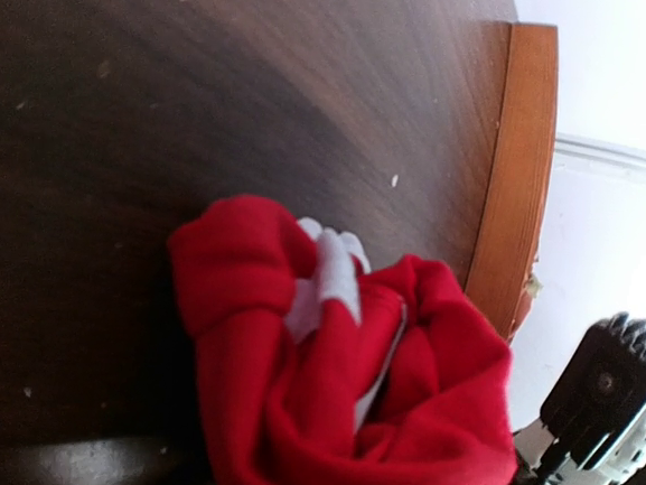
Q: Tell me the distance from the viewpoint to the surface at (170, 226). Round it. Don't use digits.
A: Seven centimetres.
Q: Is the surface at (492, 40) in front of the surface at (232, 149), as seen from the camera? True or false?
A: False.
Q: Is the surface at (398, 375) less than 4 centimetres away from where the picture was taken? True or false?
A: False.
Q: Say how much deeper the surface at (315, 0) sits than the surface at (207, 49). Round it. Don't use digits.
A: Two centimetres.
